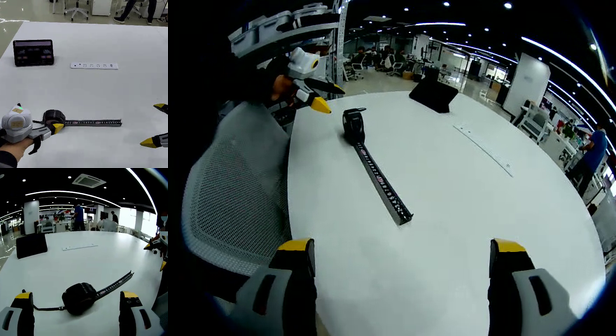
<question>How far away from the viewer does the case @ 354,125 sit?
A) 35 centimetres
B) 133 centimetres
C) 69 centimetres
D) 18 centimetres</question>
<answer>A</answer>
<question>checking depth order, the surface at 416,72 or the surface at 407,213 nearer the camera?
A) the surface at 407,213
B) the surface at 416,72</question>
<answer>A</answer>
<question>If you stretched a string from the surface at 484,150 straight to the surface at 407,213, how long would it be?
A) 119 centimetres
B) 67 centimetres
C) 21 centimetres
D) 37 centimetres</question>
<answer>D</answer>
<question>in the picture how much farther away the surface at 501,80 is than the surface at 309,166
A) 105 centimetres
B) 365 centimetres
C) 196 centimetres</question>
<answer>B</answer>
